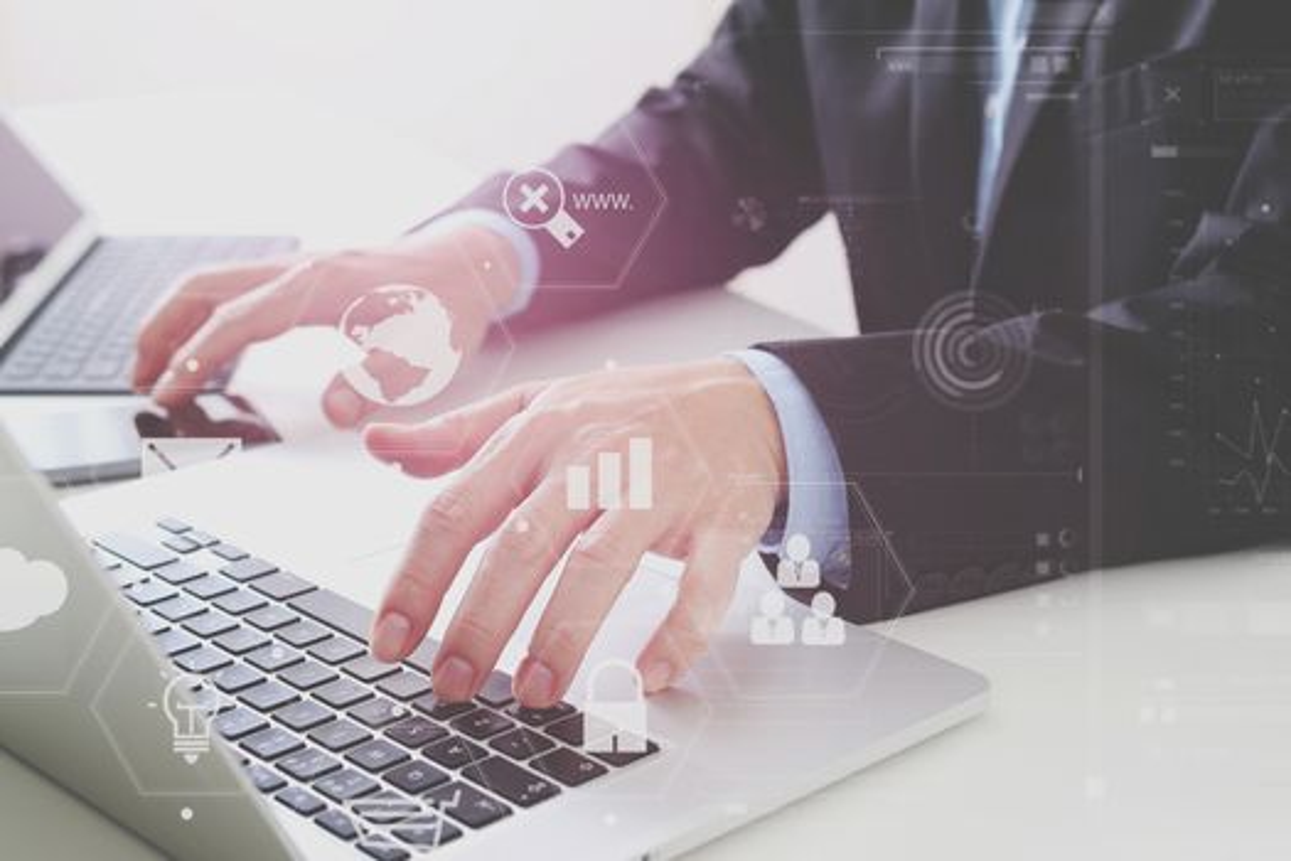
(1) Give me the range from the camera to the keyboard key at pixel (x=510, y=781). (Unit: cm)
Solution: 53.9 centimetres.
